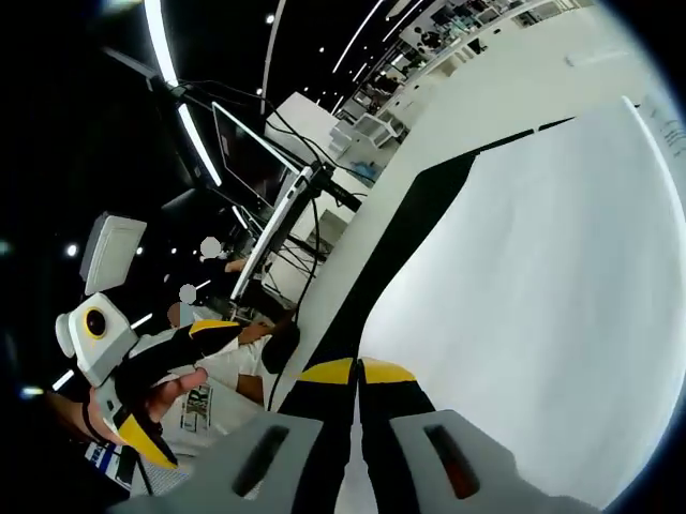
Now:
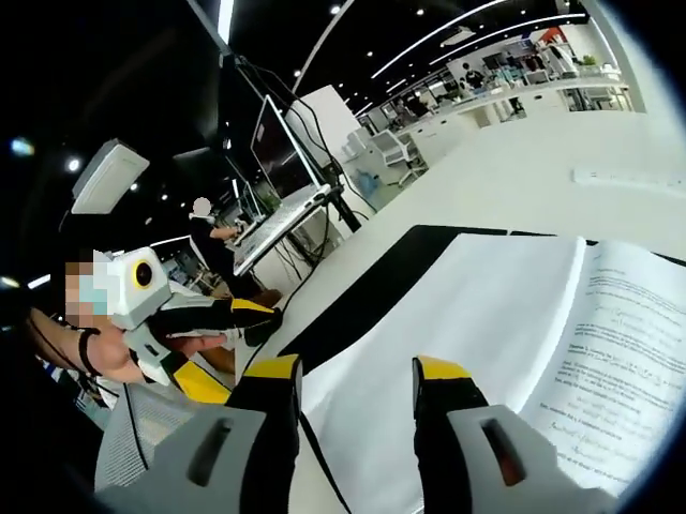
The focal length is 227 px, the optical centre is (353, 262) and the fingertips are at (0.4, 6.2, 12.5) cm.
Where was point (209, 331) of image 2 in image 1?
[184, 369]
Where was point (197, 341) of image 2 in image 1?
[172, 384]
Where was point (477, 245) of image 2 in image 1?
[502, 156]
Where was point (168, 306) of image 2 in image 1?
[135, 352]
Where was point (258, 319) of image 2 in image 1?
[224, 338]
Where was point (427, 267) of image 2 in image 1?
[451, 198]
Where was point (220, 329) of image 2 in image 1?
[197, 363]
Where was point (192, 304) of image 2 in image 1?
[156, 342]
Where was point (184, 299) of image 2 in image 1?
[150, 339]
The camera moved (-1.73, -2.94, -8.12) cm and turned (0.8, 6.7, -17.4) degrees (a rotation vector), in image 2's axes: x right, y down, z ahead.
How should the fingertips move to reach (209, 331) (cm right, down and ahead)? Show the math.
Match in image 1: (184, 369)
Lens distortion: too large to triangulate
Estimated depth ≈ 19.9 cm
Right of the camera ≈ -15.4 cm
Down from the camera ≈ 7.4 cm
Offset = (right, down, depth) - fingertips = (-15.4, 7.4, 19.9) - (0.4, 6.2, 12.5) = (-15.8, 1.2, 7.4) cm
Between the fingers? no
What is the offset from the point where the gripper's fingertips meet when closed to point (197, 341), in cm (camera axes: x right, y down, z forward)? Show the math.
Match in image 1: (172, 384)
Lens distortion: too large to triangulate
Estimated depth ≈ 19.6 cm
Right of the camera ≈ -17.2 cm
Down from the camera ≈ 8.7 cm
Offset = (right, down, depth) - fingertips = (-17.2, 8.7, 19.6) - (0.4, 6.2, 12.5) = (-17.6, 2.5, 7.1) cm
Between the fingers? no
